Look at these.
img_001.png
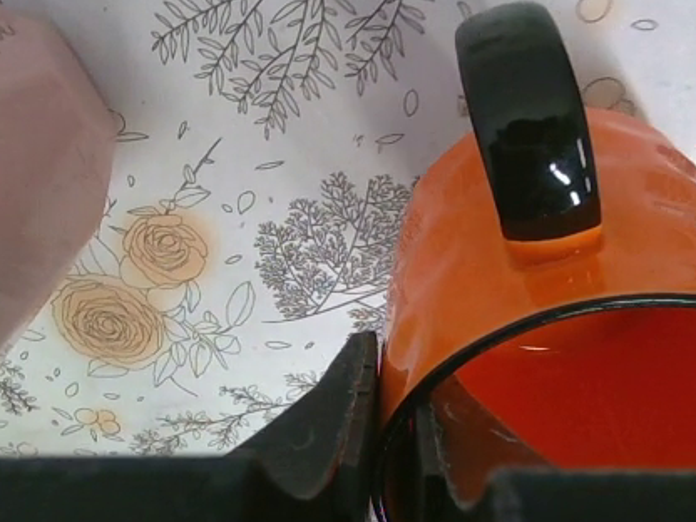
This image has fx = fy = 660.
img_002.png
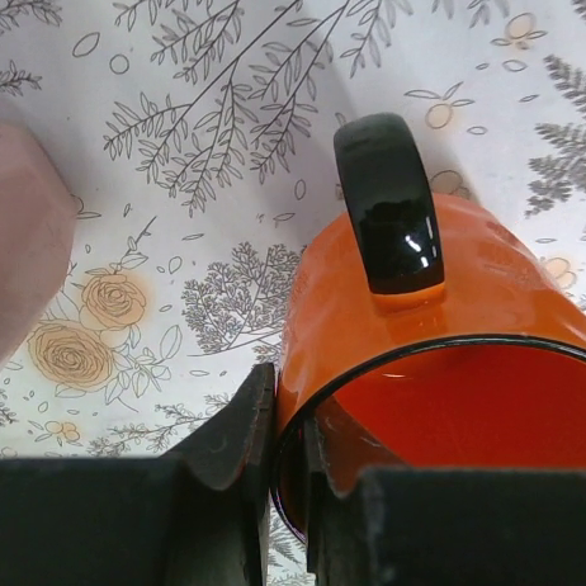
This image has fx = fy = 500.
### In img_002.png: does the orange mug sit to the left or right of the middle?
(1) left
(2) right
2

